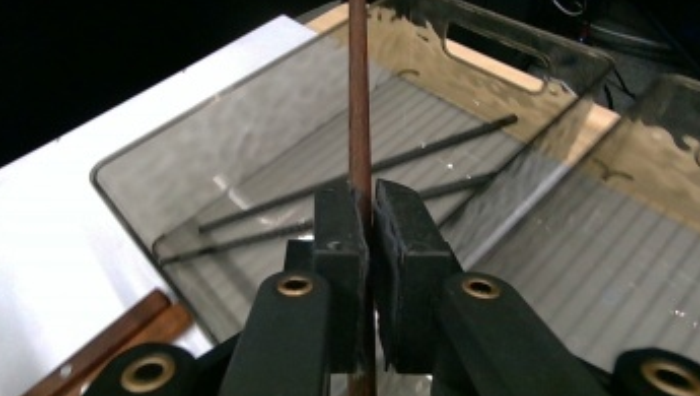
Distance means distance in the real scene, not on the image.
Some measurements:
Between pixel x=607, y=271 and pixel x=412, y=33, how far is it?
That's roughly 21.7 cm.

how far apart pixel x=230, y=311 and pixel x=670, y=273
Close to 24.5 cm.

How far off is pixel x=230, y=311 from whoever took this picture?
25.3 cm.

Can you see whether pixel x=670, y=273 or pixel x=412, y=33 is farther from the camera?
Pixel x=412, y=33, it's more distant.

At what distance from the camera does pixel x=272, y=185 appear?
Roughly 30.8 cm.

camera to pixel x=234, y=271 distance pls
Its depth is about 26.8 cm.

Based on this photo, what's the distance between pixel x=118, y=200 and pixel x=272, y=185?
Estimated: 10.2 cm.

Find the depth of pixel x=607, y=271.
I'd say 25.7 cm.

